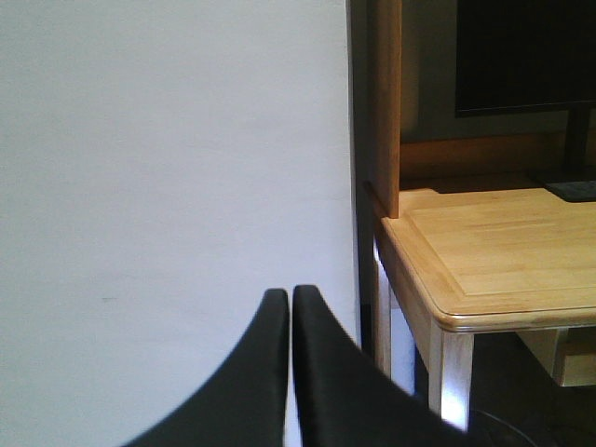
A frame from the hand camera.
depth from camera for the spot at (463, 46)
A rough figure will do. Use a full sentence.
The spot at (463, 46) is at a depth of 79 centimetres.

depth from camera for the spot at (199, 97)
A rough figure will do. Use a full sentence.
The spot at (199, 97) is at a depth of 73 centimetres.

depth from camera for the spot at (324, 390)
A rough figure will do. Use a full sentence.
The spot at (324, 390) is at a depth of 7 centimetres.

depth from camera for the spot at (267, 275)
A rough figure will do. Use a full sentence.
The spot at (267, 275) is at a depth of 84 centimetres.

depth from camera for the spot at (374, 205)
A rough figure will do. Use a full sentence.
The spot at (374, 205) is at a depth of 88 centimetres.

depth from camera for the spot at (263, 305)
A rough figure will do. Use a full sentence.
The spot at (263, 305) is at a depth of 10 centimetres.

